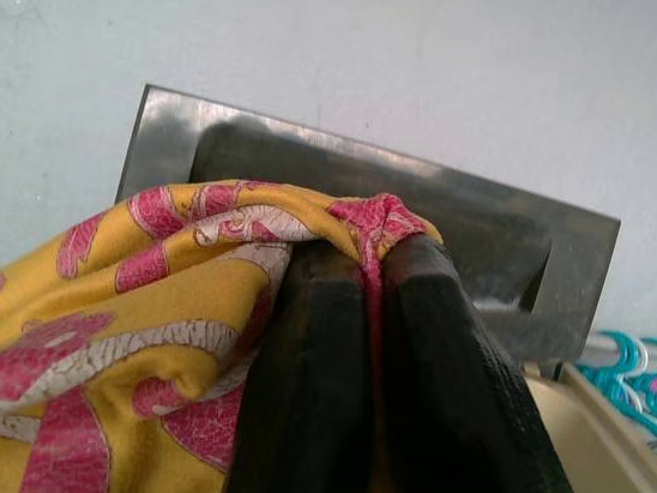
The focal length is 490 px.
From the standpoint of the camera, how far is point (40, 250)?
0.324 ft

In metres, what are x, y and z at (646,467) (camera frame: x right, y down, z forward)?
(0.237, 0.164, 0.370)

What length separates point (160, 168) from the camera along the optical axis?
0.340 m

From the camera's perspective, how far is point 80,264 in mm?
94

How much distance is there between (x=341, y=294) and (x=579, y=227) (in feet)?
1.297

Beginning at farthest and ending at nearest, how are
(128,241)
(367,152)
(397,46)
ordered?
(397,46) > (367,152) > (128,241)

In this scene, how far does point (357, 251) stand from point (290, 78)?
487 mm

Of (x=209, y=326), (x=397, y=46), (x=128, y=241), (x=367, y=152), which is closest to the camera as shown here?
(x=209, y=326)

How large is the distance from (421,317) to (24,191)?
2.012 feet

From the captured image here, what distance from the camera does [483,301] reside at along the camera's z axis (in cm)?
41.4

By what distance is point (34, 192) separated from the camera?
21.83 inches

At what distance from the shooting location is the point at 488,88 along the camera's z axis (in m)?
0.530

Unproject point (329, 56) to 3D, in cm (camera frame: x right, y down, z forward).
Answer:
(0.1, -20.5, 52.1)

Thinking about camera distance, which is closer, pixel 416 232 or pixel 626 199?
pixel 416 232

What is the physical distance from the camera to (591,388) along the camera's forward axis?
42.5 cm

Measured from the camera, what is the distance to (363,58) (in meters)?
0.522

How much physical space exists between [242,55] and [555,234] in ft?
1.178

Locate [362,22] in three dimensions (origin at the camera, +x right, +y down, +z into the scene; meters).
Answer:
(0.037, -0.240, 0.512)

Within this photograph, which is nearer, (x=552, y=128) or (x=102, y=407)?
(x=102, y=407)

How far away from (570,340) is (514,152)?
0.741ft

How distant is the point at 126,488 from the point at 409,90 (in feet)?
1.698

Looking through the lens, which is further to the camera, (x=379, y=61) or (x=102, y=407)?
(x=379, y=61)

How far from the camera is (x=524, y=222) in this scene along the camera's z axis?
40.5cm
